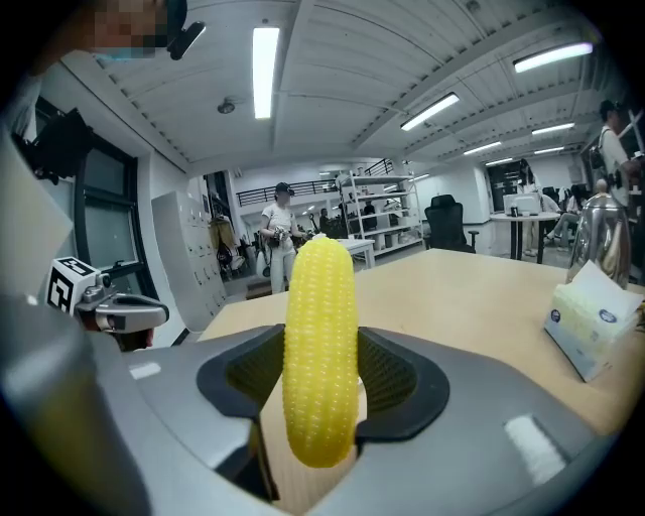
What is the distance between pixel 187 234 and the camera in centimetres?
152.2

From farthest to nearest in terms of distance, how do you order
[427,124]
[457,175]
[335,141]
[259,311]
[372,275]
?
[457,175] → [335,141] → [427,124] → [372,275] → [259,311]

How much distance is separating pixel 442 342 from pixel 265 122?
2.988 metres

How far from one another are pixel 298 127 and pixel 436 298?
3.109 meters

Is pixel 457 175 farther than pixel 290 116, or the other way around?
pixel 457 175

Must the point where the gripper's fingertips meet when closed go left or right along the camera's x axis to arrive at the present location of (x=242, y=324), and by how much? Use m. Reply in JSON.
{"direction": "left", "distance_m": 0.229}

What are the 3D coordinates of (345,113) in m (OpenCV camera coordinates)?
(0.353, -2.329, 2.060)

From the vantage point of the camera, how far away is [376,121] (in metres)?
2.307

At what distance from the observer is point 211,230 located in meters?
2.842

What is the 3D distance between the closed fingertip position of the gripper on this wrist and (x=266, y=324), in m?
0.339

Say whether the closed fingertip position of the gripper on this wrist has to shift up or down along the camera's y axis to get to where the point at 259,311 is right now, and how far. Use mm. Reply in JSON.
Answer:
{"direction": "down", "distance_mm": 142}

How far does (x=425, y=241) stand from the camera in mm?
1620

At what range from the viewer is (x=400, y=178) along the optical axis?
10.849 ft

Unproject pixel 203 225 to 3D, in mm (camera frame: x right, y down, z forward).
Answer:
(-1920, -394, 2020)

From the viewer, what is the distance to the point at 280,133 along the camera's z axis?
2.233 metres

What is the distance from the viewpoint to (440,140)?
9.449 feet

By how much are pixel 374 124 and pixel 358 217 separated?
75.18 inches

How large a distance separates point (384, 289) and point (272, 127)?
9.605 feet

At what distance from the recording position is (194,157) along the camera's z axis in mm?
2079

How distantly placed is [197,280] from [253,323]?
1792 millimetres

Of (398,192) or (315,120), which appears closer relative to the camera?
(315,120)

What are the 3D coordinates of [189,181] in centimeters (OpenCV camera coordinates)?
(-279.1, -141.8, 238.7)

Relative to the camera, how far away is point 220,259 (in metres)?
2.789

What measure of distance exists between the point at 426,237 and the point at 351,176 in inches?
73.81

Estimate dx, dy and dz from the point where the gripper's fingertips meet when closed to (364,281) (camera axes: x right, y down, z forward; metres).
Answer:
(0.146, 0.057, 0.408)

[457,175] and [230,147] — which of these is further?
[457,175]

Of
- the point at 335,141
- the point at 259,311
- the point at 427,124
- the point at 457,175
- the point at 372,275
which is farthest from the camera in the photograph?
the point at 457,175
